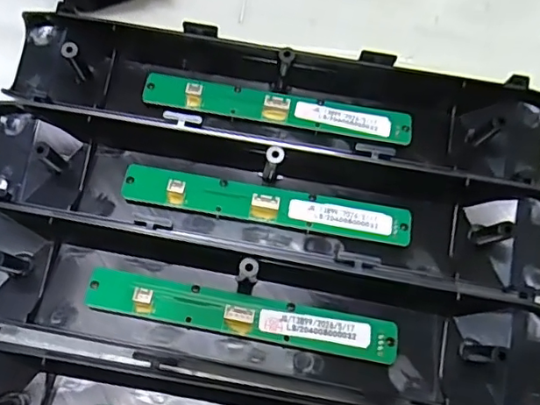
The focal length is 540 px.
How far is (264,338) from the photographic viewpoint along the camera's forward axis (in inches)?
9.34

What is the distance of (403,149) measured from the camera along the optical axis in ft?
0.929

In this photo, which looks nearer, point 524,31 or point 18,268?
point 18,268

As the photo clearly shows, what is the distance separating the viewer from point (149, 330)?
0.239 m

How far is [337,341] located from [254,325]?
3.7 cm

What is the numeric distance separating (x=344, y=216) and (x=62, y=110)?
0.485ft

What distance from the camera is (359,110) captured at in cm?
28.9

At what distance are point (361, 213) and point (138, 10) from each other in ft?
0.548

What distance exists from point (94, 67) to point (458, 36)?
0.687ft

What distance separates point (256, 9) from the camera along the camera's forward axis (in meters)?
0.325

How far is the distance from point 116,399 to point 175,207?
9.0 cm

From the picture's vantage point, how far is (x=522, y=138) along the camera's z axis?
11.55 inches

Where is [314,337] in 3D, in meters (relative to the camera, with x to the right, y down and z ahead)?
(0.019, 0.059, 0.240)

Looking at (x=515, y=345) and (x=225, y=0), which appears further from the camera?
(x=225, y=0)

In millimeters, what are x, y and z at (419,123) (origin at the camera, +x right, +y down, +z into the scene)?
(77, -41, 291)

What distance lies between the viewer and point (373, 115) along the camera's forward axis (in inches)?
11.34

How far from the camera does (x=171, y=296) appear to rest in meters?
0.239

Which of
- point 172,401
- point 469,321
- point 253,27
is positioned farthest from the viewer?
point 253,27

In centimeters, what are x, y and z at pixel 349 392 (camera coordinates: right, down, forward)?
(3.4, 8.3, 23.8)

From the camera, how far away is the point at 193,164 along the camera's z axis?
28.1 centimetres

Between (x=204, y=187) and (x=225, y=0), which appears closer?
(x=204, y=187)

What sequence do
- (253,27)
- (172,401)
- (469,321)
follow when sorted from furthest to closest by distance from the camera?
(253,27) → (469,321) → (172,401)

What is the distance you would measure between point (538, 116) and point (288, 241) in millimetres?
147
